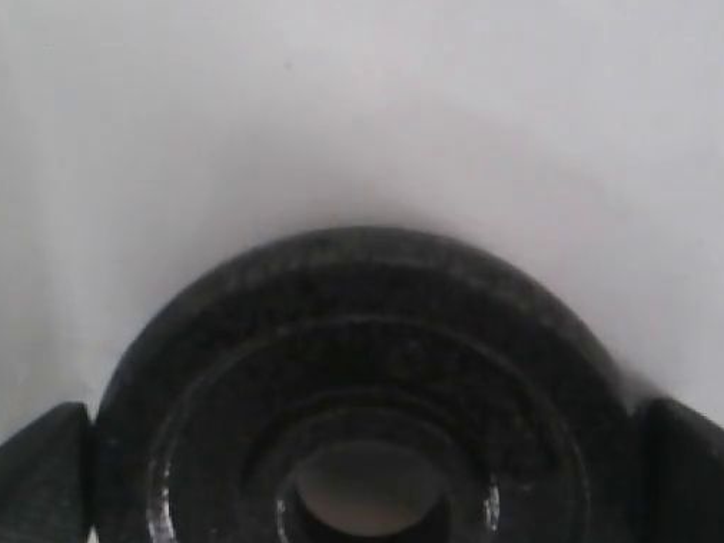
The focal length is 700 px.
Find out if the surface at (603, 490) is farther than 7 cm from the camera
(Y/N)

Y

Guess how far the surface at (502, 192) is from the lens. Round it.

The depth is 10 cm.

is the surface at (229, 256) further away than 25 cm from cam
(Y/N)

N

